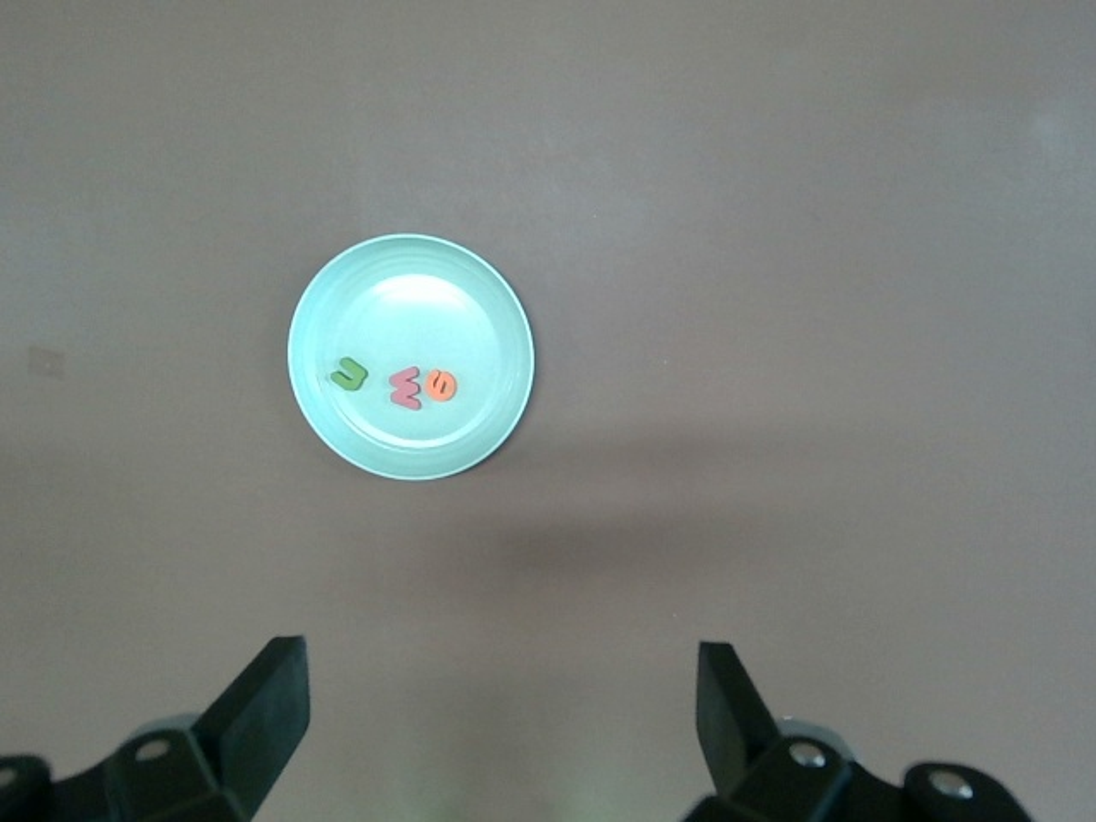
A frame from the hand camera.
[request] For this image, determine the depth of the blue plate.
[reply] 55.1 cm.
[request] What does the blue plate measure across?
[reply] 19.8 cm.
